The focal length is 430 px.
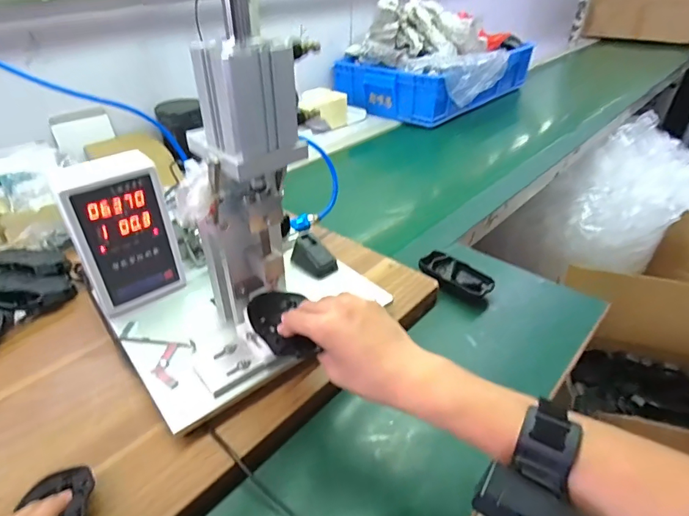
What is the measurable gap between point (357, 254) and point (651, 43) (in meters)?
2.475

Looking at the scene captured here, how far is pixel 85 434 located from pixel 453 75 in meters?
1.158

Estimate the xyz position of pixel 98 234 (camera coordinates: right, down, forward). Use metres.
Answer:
(-0.285, -0.027, 0.480)

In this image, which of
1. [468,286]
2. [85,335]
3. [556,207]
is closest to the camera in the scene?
[85,335]

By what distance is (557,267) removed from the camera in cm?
127.2

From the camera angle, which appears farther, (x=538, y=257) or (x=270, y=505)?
(x=538, y=257)

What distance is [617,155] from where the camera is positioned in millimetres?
1313

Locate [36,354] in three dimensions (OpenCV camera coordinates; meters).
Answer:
(-0.384, 0.121, 0.510)

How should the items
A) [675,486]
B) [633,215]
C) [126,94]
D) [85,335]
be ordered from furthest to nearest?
[633,215] → [126,94] → [85,335] → [675,486]

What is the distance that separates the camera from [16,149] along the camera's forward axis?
837 millimetres

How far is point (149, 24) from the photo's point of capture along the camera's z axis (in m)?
0.929

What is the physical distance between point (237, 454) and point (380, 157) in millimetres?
1087

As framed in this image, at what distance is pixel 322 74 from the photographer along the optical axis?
4.592 ft

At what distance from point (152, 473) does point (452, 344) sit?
381mm

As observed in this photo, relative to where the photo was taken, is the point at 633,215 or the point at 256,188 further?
the point at 633,215

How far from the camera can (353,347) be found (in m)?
0.373

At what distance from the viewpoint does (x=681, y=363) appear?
3.382 feet

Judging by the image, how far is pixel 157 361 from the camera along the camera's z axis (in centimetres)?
47.2

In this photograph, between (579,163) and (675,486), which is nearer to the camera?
(675,486)

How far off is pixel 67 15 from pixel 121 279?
0.662m

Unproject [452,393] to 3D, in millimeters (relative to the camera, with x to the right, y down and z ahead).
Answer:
(85, 108, 349)

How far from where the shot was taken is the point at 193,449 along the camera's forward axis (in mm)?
416

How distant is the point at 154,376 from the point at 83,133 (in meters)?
0.723
